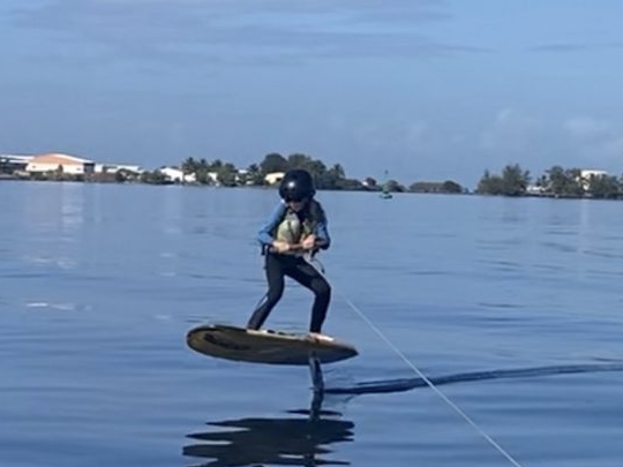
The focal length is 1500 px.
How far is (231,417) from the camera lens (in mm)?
15167

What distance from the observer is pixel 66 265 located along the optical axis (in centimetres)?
3878

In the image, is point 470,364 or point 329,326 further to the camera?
point 329,326

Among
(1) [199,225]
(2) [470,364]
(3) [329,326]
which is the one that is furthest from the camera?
(1) [199,225]

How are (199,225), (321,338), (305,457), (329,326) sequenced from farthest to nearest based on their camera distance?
(199,225), (329,326), (321,338), (305,457)

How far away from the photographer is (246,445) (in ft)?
44.6

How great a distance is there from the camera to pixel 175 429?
568 inches

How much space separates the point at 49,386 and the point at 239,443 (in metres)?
4.18

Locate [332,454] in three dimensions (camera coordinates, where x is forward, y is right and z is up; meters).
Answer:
(13.16, 0.19, -1.95)

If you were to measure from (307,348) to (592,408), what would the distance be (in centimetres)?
324

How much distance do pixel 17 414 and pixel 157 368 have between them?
420 centimetres

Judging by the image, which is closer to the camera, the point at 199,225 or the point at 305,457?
the point at 305,457

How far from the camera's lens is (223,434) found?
1418 centimetres

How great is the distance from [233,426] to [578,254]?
133ft

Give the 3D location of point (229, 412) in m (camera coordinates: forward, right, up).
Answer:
(15.56, -0.85, -1.85)

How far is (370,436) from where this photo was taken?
1421 cm

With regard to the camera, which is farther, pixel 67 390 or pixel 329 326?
pixel 329 326

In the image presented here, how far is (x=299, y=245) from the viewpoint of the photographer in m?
15.9

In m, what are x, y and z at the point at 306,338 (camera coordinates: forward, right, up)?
(15.74, -0.05, -1.10)

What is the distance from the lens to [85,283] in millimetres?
33095

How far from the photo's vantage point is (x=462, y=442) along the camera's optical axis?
46.0 feet

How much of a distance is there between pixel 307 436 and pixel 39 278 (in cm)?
2084

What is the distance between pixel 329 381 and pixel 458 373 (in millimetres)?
2007
